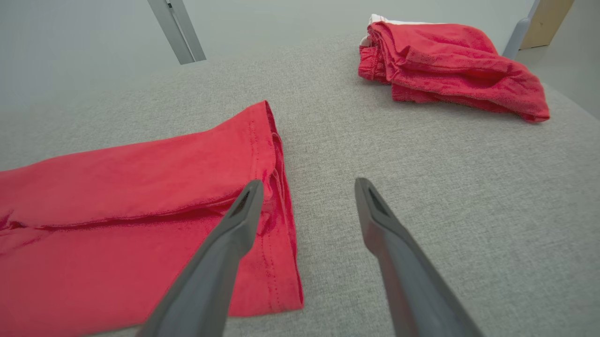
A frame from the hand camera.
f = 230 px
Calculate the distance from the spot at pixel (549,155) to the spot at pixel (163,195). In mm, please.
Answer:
about 296 millimeters
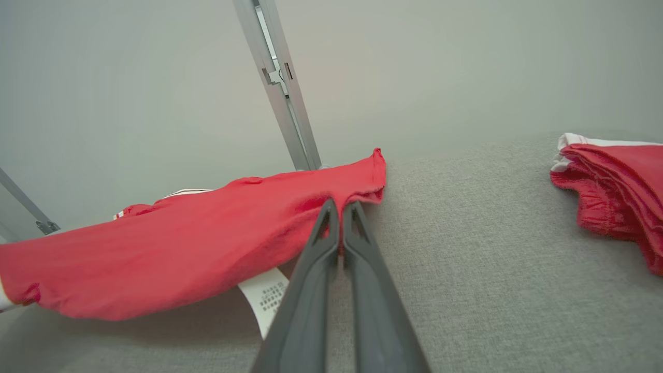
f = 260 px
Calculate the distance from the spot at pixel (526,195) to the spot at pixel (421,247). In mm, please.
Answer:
about 121 millimeters
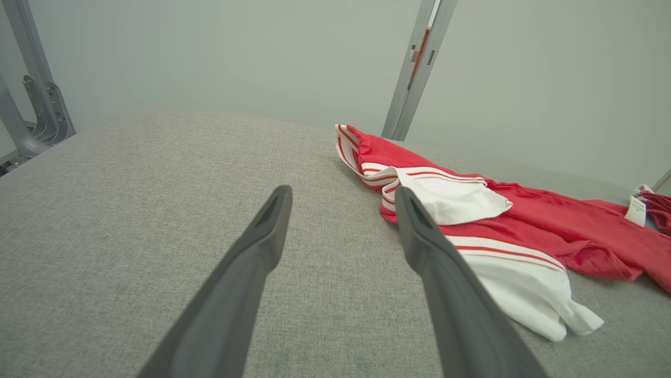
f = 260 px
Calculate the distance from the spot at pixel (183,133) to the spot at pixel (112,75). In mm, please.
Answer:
about 592 millimeters
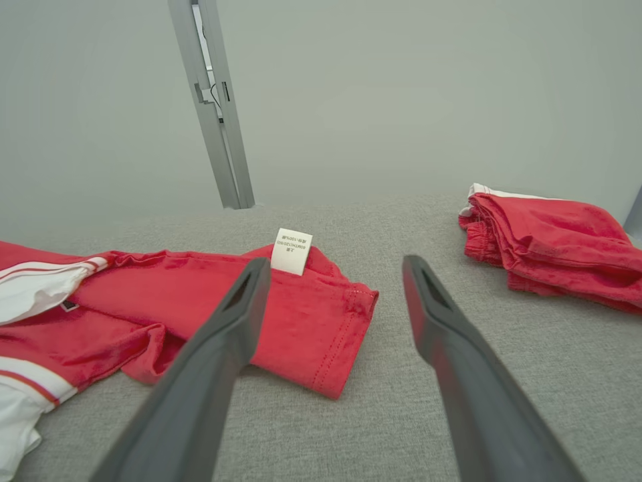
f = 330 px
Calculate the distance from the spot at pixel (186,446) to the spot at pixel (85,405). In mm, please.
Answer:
about 209 millimeters
